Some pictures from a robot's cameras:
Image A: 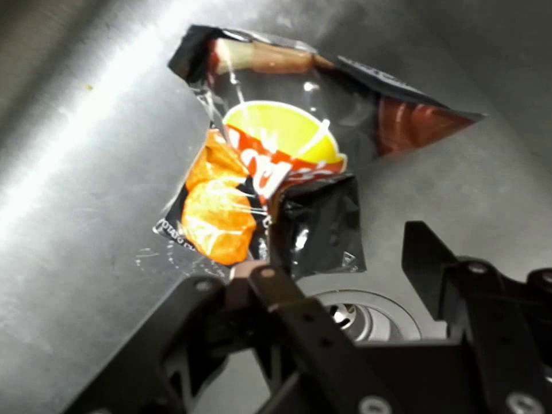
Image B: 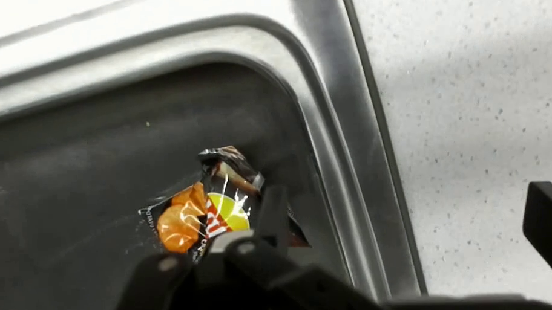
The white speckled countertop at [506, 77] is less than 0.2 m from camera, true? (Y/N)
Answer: N
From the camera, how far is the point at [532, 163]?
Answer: ~0.283 m
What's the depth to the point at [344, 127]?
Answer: ~0.279 m
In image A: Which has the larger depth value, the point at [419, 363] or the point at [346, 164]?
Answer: The point at [346, 164]
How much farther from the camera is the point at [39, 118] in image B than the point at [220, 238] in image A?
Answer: 0.206 m
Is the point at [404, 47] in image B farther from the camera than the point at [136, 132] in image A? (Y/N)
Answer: Y
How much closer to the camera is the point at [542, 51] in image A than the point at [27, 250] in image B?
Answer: 0.251 m
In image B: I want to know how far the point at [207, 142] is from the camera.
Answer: ~0.422 m
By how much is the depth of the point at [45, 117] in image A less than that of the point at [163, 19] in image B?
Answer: 0.041 m
